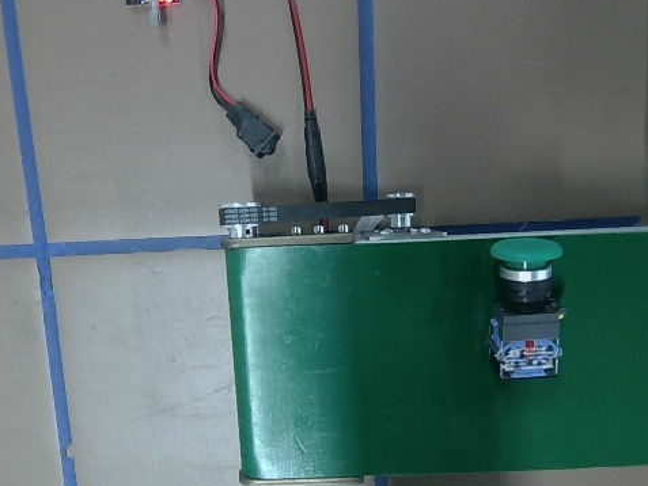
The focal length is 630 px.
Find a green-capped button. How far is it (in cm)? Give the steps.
Pixel: (519, 251)
Endpoints: (491, 253), (561, 253)
Apparent size = 561 - 491 = 70 px
Actual size ≈ 3.9 cm
Distance from the camera = focal length · actual size / apparent size = 630 · 3.9 / 70 = 35.1 cm
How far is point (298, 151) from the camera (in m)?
0.438
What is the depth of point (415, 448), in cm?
40.0
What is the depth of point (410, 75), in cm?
42.7
